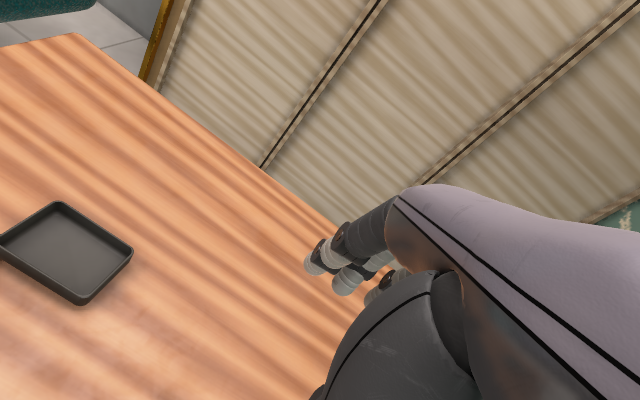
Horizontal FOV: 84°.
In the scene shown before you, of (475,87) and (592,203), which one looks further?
(592,203)

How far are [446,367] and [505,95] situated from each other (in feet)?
3.71

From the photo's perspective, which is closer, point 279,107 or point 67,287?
point 67,287

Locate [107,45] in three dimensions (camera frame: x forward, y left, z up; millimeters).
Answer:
(1892, 1129, 821)

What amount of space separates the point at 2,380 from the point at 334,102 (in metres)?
1.02

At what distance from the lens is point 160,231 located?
552 mm

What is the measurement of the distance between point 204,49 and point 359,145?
2.001 ft

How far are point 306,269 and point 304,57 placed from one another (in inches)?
40.84

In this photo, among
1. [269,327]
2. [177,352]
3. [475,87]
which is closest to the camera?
[177,352]

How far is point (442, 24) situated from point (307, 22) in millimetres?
384

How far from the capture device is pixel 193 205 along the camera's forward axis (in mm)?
618

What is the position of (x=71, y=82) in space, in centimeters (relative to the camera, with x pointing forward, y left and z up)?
(62.9, 43.9, 20.7)

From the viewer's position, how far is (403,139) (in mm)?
1176

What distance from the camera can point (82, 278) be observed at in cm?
44.6

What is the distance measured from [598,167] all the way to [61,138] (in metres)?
1.33

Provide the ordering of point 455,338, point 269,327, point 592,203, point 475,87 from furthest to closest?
point 592,203
point 475,87
point 269,327
point 455,338

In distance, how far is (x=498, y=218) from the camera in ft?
0.25

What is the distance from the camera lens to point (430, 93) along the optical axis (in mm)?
1074

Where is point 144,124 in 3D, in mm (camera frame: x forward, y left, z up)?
(667, 329, 141)

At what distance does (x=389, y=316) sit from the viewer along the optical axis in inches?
3.00

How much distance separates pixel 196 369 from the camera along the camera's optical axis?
46.2 centimetres

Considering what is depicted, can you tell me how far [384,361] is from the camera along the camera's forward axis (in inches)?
2.89

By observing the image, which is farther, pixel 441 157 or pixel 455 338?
pixel 441 157
